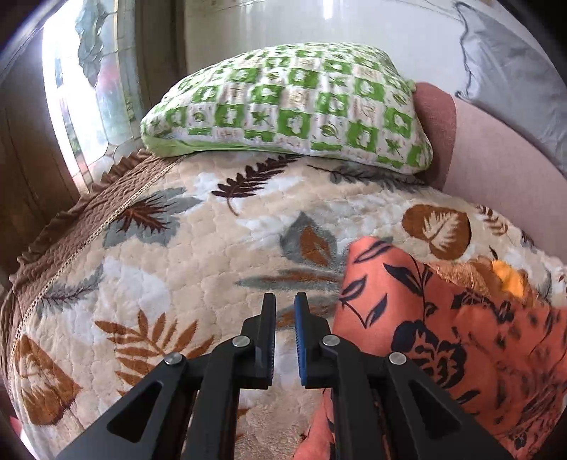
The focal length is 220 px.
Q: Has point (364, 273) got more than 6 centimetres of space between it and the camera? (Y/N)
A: Y
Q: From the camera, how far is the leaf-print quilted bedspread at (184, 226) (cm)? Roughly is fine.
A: Somewhere near 23 centimetres.
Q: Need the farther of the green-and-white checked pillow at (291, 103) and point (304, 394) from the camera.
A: The green-and-white checked pillow at (291, 103) is more distant.
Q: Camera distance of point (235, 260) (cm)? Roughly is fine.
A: Estimated at 20 centimetres.
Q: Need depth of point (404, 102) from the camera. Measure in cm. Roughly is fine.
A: I'd say 23 centimetres.
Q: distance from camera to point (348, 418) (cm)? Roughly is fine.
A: I'd say 4 centimetres.
